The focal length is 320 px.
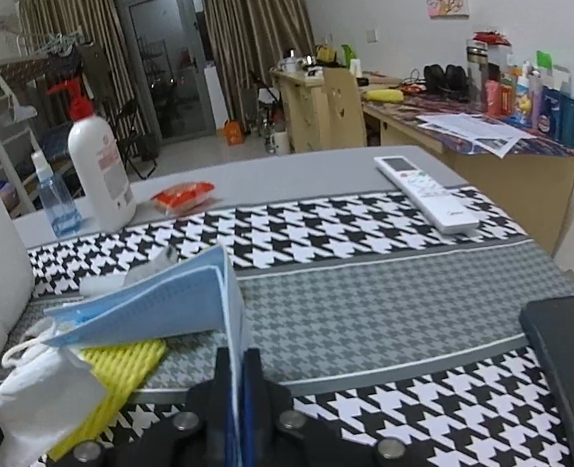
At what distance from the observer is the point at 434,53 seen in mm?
1262

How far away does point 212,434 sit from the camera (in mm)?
67

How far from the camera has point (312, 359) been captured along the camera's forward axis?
0.621 feet

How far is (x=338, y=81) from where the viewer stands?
40.68 inches

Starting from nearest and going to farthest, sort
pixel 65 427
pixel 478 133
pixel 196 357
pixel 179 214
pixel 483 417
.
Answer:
1. pixel 65 427
2. pixel 483 417
3. pixel 196 357
4. pixel 179 214
5. pixel 478 133

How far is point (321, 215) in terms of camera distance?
1.118 feet

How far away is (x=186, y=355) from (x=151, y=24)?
13.561 feet

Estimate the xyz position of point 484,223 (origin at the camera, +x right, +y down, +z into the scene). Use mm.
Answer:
(221, -19, 310)

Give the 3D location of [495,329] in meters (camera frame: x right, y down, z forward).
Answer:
(0.156, 0.062, 0.191)

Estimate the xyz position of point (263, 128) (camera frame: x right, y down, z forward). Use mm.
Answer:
(-205, -1045, 3082)

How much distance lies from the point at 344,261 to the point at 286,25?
3.745m

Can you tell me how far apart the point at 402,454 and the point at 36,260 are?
0.451 meters

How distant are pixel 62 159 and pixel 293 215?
3.029 metres

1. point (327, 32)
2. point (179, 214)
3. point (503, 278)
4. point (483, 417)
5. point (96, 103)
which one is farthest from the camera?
point (96, 103)

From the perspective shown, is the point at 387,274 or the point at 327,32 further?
the point at 327,32

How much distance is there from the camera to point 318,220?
0.332 m

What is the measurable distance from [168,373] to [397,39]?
1989 millimetres

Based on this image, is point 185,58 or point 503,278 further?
point 185,58

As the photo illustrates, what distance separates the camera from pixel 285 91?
2.553 metres

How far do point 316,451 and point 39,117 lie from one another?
14.533ft

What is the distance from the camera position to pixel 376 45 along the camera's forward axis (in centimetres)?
183.1

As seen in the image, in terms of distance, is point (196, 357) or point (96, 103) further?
point (96, 103)

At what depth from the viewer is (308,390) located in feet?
0.561
